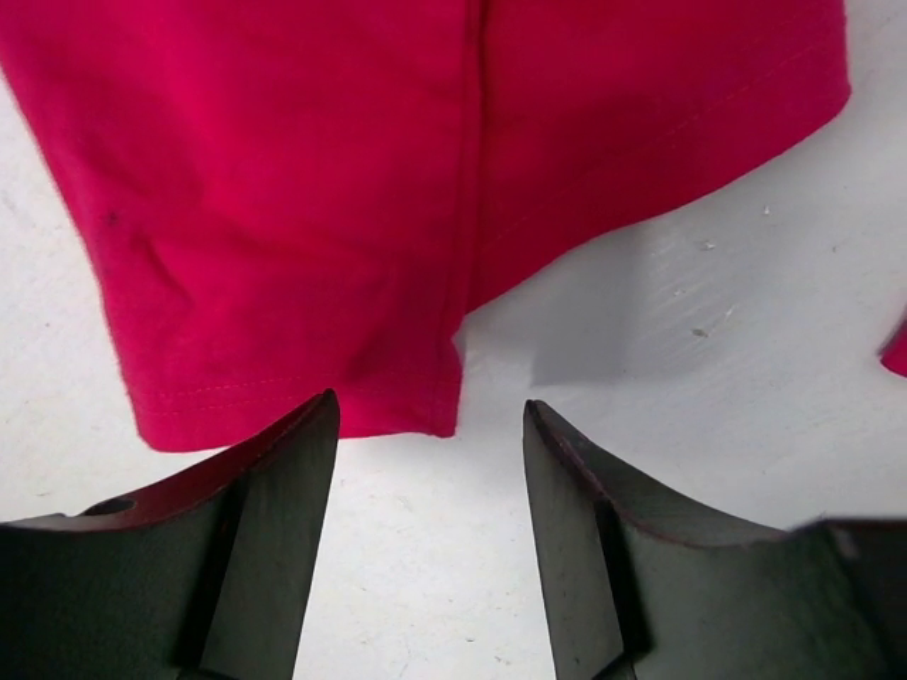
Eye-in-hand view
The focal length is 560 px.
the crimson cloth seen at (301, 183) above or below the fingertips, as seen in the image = above
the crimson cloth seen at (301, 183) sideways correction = left: 2.9 cm
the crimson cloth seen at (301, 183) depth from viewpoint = 12.6 cm
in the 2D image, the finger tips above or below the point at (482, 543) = above
